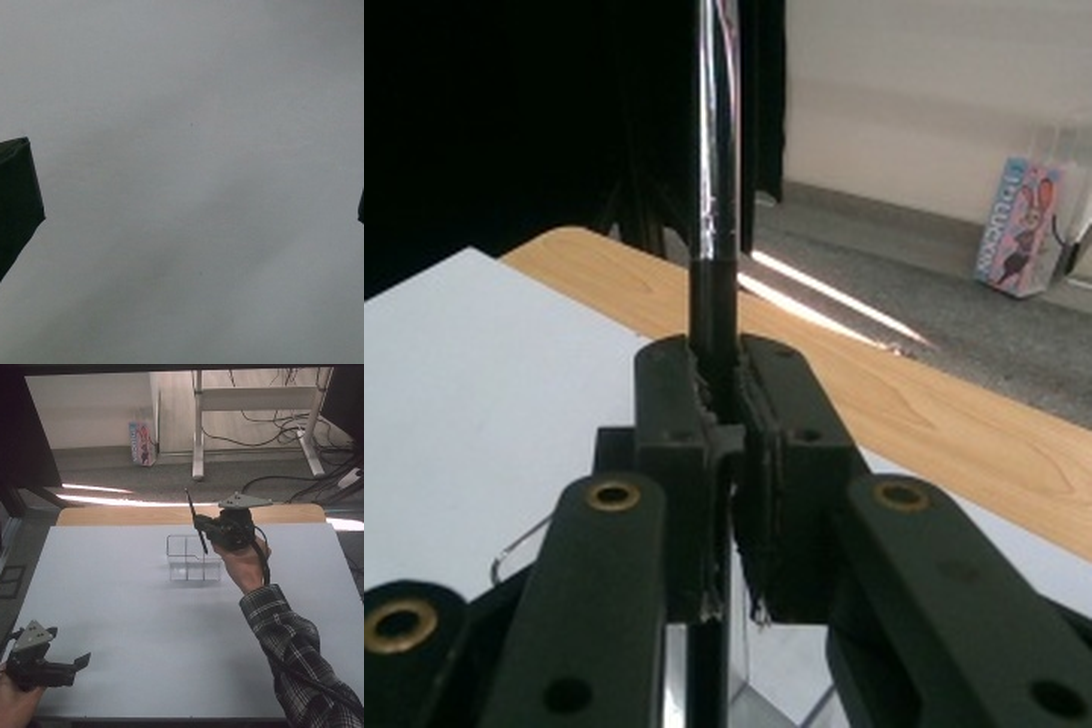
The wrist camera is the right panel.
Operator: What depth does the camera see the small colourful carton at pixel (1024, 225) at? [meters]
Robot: 1.441 m
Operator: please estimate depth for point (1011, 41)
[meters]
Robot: 1.361 m
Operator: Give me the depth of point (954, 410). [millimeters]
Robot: 390 mm
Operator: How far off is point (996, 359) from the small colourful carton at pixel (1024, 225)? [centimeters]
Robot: 29.5 cm
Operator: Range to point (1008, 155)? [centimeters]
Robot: 148.1 cm
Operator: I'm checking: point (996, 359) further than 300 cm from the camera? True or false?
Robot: false
